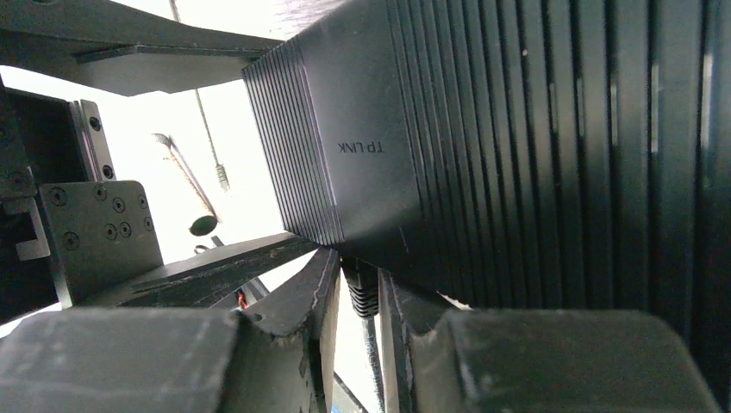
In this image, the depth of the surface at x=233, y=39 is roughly 12.7 centimeters.
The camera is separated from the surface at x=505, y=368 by 3.2 centimeters.
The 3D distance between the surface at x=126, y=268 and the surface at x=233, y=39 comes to 9.3 centimeters.
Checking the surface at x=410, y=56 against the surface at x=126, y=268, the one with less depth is the surface at x=410, y=56.
